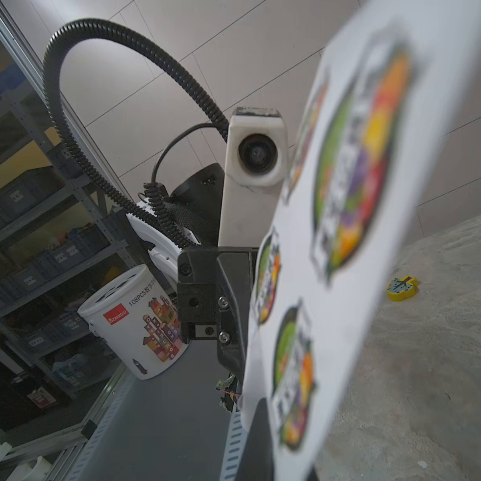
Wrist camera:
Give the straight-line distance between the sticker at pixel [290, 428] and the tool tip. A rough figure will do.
4 centimeters, roughly.
